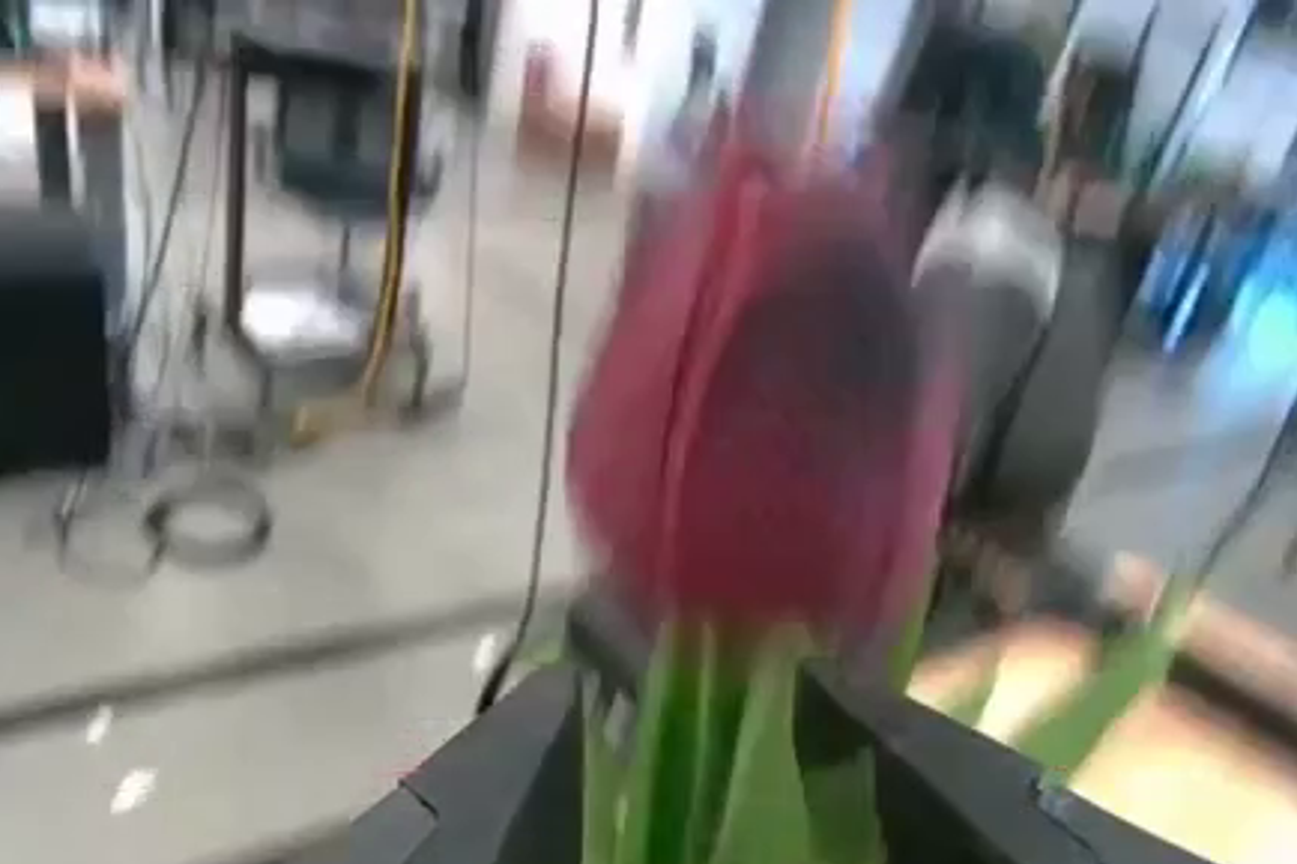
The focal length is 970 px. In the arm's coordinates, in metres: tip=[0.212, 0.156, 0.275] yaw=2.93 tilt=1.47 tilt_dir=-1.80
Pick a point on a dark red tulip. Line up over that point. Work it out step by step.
Dark red tulip: at (754, 420)
Spot straight below the gripper: (686, 717)
Offset right in the image ≈ 0.000 m
Offset up in the image ≈ 0.011 m
Image right, in the arm's axes = (cos(yaw), sin(yaw)) = (cos(2.93), sin(2.93)) = (-0.978, 0.210)
Image up, in the arm's axes = (-sin(yaw), cos(yaw)) = (-0.210, -0.978)
Move = offset right × image right + offset up × image up = 0.000 × (-0.978, 0.210) + 0.011 × (-0.210, -0.978) = (-0.002, -0.011) m
Goal = tip + move = (0.212, 0.156) + (-0.002, -0.011) = (0.210, 0.145) m
Length of the move = √((-0.002)² + (-0.011)²) = 0.011 m
Already lined up (within 0.02 m)? 0.011 < 0.02, so yes
